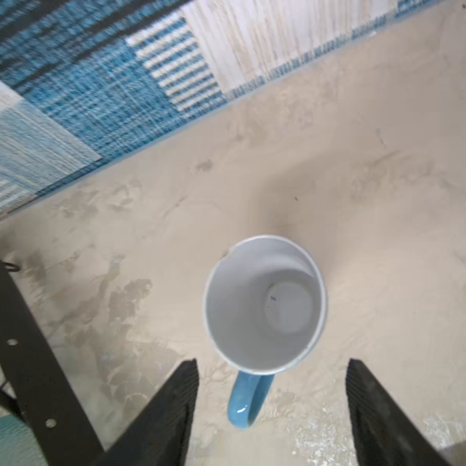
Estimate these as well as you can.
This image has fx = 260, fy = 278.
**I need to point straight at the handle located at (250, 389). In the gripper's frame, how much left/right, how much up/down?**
left by 1 cm, then down by 8 cm

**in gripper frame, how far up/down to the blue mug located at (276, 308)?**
down by 10 cm

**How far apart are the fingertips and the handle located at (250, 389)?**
9 cm

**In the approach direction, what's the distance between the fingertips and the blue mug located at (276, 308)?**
15 cm

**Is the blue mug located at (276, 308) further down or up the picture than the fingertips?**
up

